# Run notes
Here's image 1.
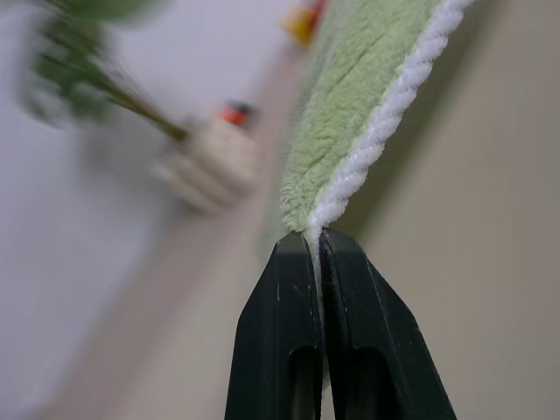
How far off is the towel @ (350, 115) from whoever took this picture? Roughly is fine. Depth: 10 centimeters.
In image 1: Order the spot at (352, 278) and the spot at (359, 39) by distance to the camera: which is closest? The spot at (352, 278) is closer.
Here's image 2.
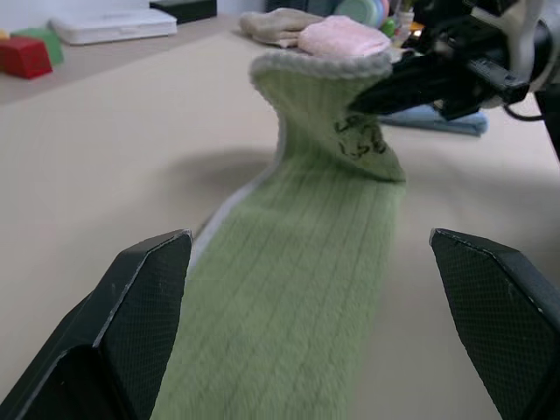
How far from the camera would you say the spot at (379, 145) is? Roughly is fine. Its depth is about 28 centimeters.
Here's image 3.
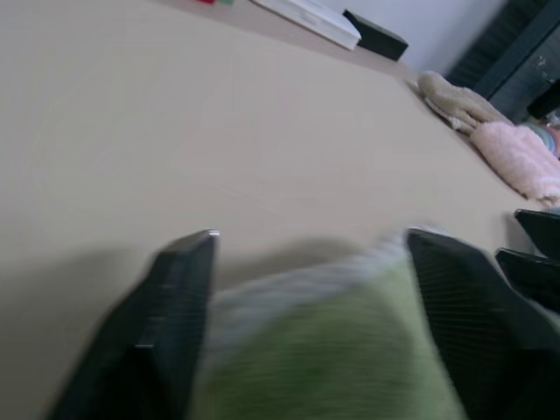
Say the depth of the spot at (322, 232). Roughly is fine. About 18 centimeters from the camera.
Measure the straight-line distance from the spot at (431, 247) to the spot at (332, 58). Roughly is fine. Roughly 45 centimeters in a straight line.
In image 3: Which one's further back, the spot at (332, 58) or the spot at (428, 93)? I'd go with the spot at (428, 93).
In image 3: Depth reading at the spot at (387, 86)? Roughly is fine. The camera is 52 centimeters from the spot at (387, 86).
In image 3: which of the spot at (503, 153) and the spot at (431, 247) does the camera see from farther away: I think the spot at (503, 153).
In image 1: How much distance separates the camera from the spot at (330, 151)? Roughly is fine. About 10 centimeters from the camera.
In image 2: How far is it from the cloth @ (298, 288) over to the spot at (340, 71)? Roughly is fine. 15 centimeters
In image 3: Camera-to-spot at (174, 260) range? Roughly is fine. Estimated at 8 centimeters.
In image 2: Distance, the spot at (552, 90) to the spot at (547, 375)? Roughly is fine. Straight line: 28 centimeters.
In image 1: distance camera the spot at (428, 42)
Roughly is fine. Looks like 10 centimeters.
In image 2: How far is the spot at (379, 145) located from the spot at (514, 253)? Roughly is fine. Straight line: 22 centimeters.
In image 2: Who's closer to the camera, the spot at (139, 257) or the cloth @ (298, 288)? The spot at (139, 257) is closer to the camera.
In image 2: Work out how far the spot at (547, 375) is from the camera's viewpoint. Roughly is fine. 6 centimeters, roughly.
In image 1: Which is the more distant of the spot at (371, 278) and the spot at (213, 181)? It would be the spot at (213, 181).
